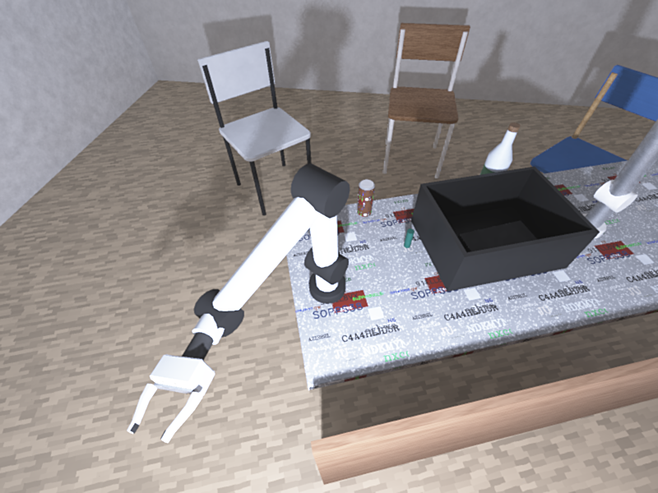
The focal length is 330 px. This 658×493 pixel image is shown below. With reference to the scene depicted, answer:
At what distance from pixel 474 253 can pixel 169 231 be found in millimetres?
1881

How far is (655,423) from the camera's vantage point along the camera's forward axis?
1372mm

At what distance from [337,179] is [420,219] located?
20.67 inches

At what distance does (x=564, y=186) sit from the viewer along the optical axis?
127.3cm

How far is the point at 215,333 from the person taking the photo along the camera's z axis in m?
0.77

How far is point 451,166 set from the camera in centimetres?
248.9

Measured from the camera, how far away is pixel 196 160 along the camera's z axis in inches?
101.68

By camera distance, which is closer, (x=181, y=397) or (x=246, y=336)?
(x=181, y=397)

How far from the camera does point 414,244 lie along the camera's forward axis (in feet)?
3.61

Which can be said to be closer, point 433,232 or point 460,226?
point 433,232

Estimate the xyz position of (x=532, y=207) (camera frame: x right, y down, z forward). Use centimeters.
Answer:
(68.9, -13.2, 111.0)

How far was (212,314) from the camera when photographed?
30.89 inches

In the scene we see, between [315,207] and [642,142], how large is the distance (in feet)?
2.93

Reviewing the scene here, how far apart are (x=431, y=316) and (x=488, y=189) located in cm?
49.5

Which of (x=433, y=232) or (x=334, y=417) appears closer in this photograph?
(x=433, y=232)

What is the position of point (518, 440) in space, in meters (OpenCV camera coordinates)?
(0.774, 0.794, 1.340)

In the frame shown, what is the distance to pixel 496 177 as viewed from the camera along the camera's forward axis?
107.1cm

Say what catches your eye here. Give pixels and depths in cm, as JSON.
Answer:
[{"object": "can", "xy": [365, 198], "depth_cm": 111.1}]
